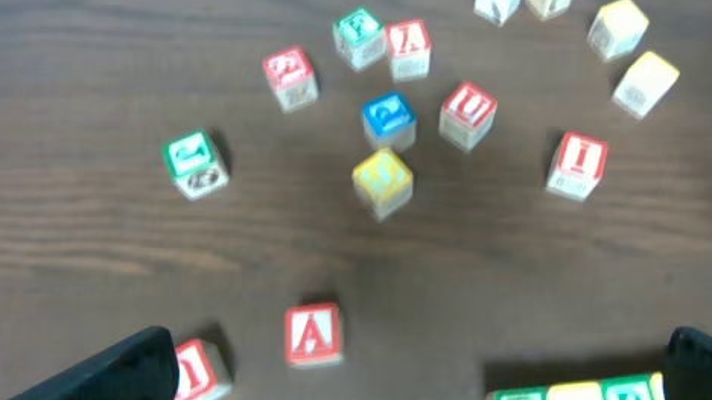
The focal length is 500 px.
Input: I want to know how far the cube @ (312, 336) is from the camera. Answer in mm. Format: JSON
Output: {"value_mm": 284}
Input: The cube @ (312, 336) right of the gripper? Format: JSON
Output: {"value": false}
